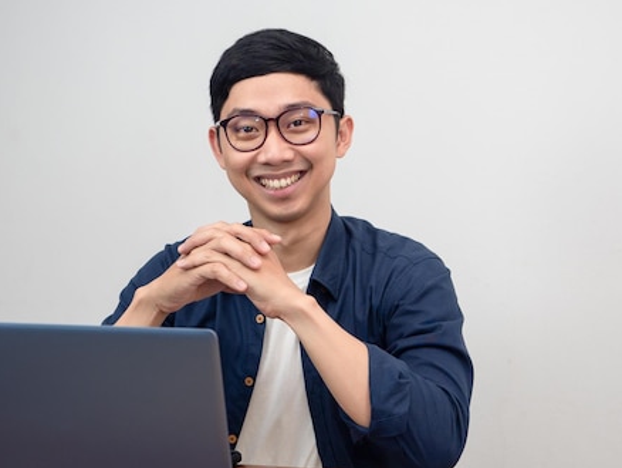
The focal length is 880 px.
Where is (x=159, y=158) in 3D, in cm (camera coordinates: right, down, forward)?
(-44, -22, 259)

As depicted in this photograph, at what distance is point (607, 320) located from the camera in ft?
7.11

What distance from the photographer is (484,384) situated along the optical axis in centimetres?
229

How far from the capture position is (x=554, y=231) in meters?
2.20

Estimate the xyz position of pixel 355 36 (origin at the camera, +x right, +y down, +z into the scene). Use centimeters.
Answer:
(12, -53, 236)

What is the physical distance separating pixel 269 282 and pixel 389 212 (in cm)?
108

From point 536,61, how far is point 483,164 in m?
0.29

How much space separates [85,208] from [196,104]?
0.48 m

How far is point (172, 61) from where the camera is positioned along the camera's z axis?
2.58 metres

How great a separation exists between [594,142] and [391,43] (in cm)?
59

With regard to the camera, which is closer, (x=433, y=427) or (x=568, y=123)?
(x=433, y=427)

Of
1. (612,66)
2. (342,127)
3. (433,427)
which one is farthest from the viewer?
(612,66)

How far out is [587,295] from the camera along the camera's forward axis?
218cm

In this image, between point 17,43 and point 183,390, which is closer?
point 183,390

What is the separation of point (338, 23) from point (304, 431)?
3.97 ft

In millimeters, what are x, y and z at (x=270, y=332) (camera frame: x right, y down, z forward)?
(-75, 182, 1634)

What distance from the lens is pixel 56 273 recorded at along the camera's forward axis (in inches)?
108

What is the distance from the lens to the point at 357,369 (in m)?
1.25

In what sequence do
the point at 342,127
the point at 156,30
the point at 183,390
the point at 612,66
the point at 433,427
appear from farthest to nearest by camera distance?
the point at 156,30 > the point at 612,66 > the point at 342,127 > the point at 433,427 > the point at 183,390

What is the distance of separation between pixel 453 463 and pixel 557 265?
1.04 m

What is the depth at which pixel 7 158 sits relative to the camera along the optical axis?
2787mm

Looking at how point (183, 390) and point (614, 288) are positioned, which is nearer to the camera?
point (183, 390)

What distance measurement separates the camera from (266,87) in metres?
1.56
